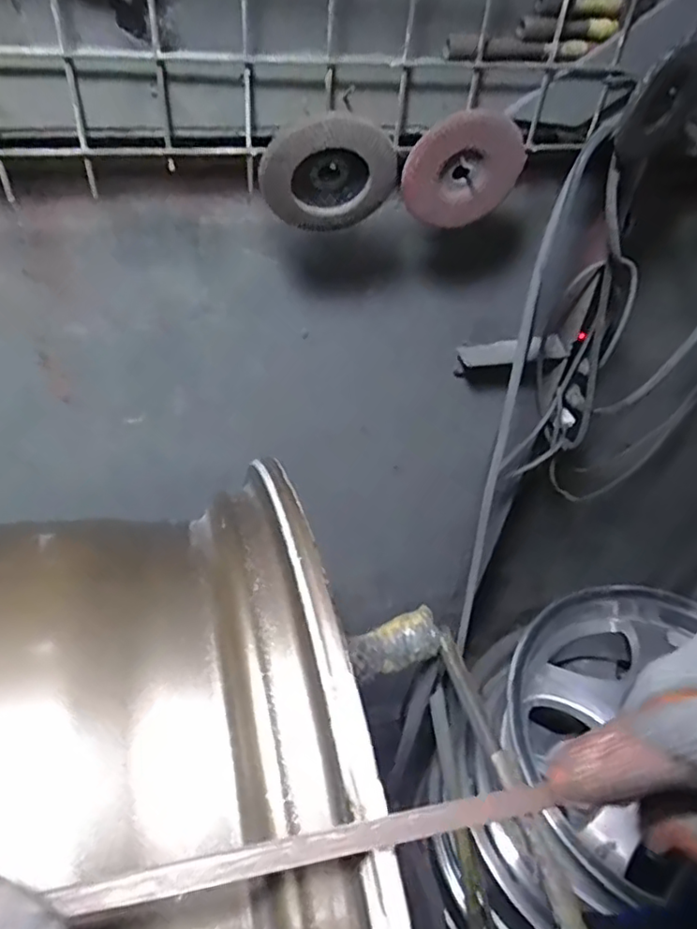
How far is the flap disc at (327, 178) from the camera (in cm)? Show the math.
Edges: (258, 171), (397, 171)
True span ≈ 10.0 cm
Span in the image = 397 − 258 = 139 px
Focal length ≈ 610 px
Depth = focal length × true span ÷ span in the image = 610 × 10.0 ÷ 139 = 43.9 cm
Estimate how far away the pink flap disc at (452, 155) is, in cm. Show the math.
Edges: (402, 169), (523, 169)
True span ≈ 9.4 cm
Span in the image = 523 − 402 = 121 px
Depth = focal length × true span ÷ span in the image = 610 × 9.4 ÷ 121 = 47.4 cm
